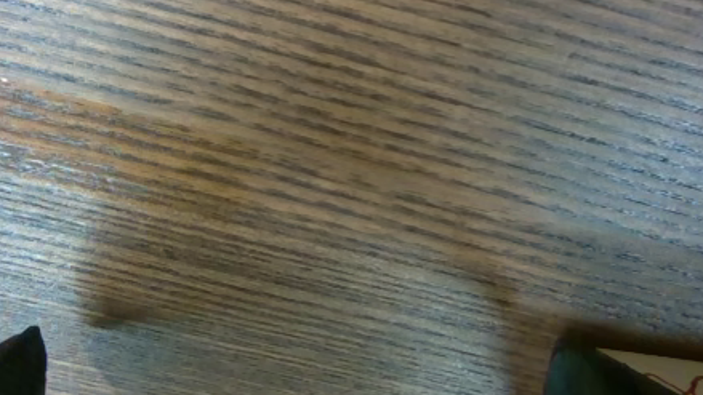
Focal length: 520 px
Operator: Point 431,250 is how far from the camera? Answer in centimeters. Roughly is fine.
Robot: approx. 10 cm
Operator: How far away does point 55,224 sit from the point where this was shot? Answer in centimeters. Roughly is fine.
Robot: approx. 9 cm
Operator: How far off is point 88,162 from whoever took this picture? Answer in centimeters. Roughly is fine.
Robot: approx. 9 cm
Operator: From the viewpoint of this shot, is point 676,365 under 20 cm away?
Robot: yes
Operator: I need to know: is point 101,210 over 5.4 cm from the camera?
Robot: yes
